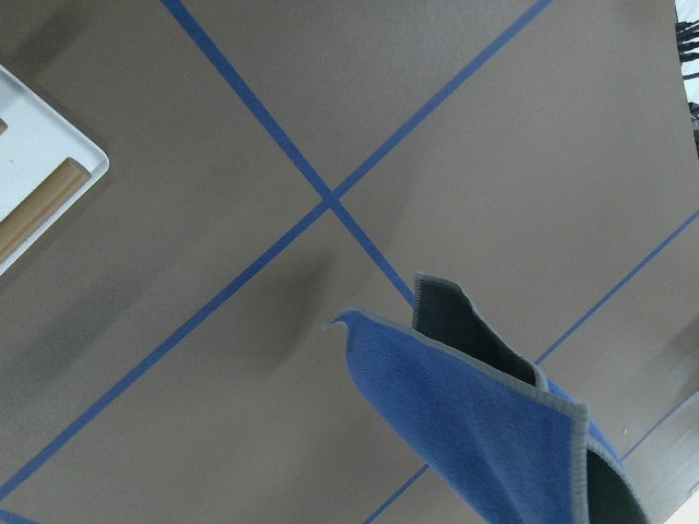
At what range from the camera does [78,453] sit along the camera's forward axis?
0.446m

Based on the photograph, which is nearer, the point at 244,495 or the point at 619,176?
the point at 244,495

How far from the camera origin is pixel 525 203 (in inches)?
21.70

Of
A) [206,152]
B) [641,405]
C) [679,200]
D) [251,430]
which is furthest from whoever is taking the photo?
[641,405]

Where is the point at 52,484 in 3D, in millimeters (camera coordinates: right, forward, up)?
(-263, 447, -194)

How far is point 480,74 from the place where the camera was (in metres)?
0.461

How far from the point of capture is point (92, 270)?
388mm

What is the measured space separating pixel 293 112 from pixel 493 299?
327 millimetres

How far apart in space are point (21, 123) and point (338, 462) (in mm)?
464

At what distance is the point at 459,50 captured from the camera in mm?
442

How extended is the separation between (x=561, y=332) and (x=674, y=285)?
0.713 ft

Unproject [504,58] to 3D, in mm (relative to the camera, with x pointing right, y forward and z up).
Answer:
(141, 464, 189)

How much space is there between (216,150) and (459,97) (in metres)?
0.223

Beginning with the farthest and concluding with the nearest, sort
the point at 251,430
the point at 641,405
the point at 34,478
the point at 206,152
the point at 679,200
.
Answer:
the point at 641,405, the point at 679,200, the point at 251,430, the point at 34,478, the point at 206,152

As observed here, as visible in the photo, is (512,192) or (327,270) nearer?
(327,270)

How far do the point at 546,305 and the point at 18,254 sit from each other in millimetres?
561

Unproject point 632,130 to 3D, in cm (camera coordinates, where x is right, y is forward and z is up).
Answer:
(32.1, 57.5, 15.3)

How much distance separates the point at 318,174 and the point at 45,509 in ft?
1.272

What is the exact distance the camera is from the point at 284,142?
41.0cm

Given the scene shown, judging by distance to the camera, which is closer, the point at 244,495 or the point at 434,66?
the point at 434,66

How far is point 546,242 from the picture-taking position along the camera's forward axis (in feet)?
1.940

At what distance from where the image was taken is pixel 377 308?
0.524 meters

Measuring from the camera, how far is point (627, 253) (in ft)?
2.189
